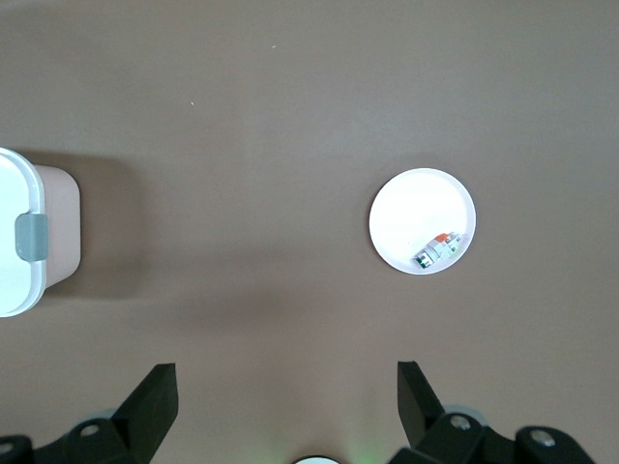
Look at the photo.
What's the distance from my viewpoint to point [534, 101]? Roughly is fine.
Around 64 cm.
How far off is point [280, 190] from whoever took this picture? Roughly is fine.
That's 66 cm.
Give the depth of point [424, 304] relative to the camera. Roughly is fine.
It's roughly 68 cm from the lens.
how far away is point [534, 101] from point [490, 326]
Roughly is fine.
Estimated: 41 cm.
